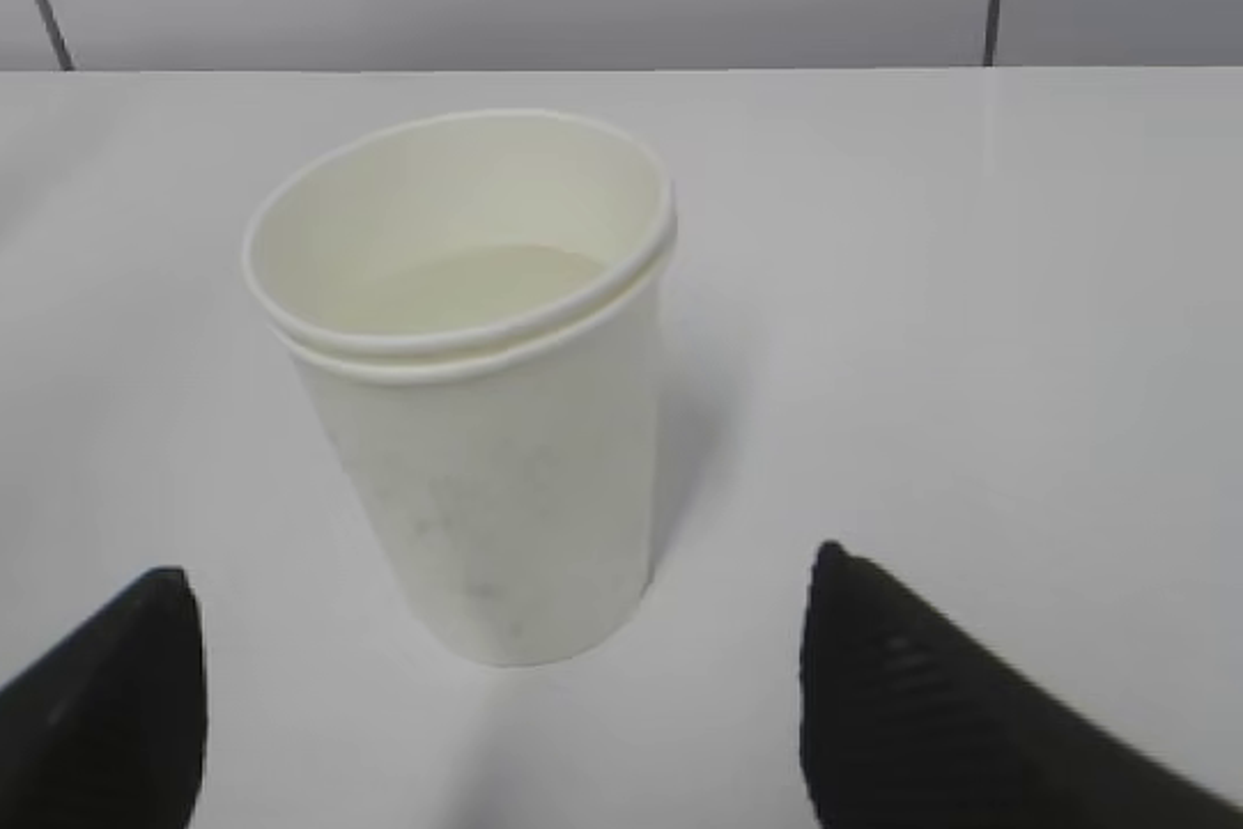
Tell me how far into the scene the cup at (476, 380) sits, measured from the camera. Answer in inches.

6.7 inches

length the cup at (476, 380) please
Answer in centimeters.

10.4 centimeters

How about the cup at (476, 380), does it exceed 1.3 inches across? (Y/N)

Y

